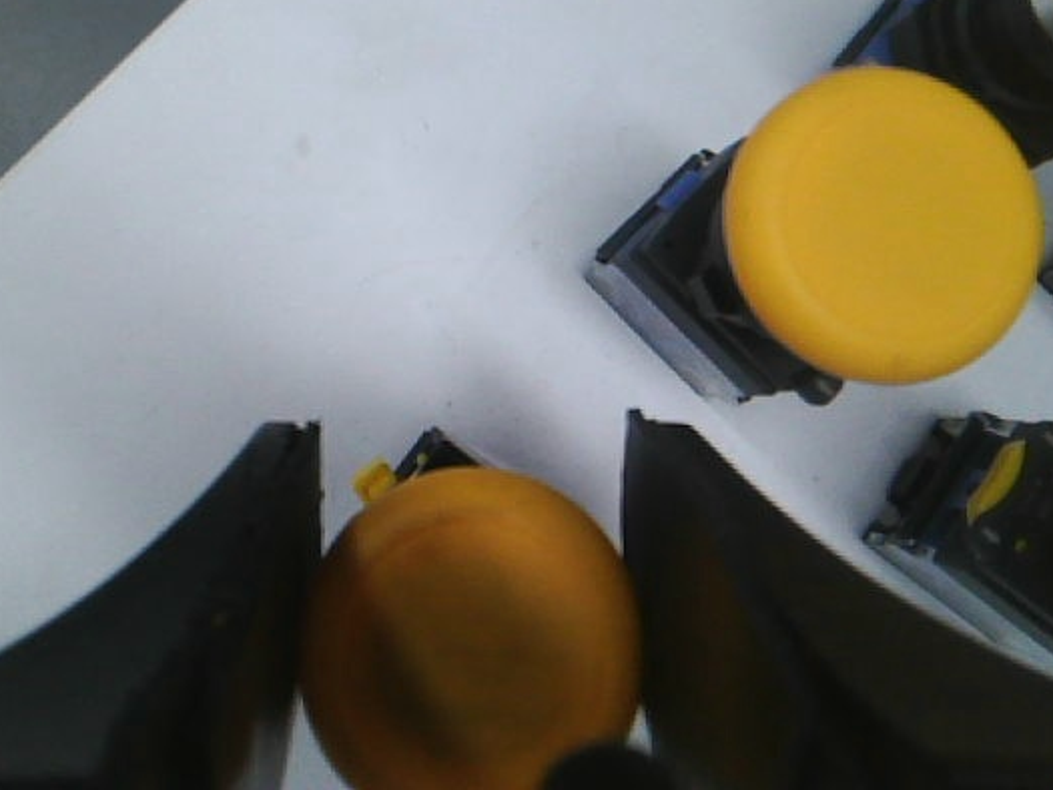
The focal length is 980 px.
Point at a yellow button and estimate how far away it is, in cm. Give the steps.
Position in the image: (883, 209)
Edges: (770, 113), (996, 339)
Size in the image = sqrt((996 - 770)^2 + (339 - 113)^2) = 320 px
Physical size: about 3.7 cm
Distance = focal length * physical size / size in the image = 980 * 3.7 / 320 = 11.3 cm
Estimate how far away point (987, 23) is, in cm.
15.3
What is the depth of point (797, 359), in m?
0.150
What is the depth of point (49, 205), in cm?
18.0
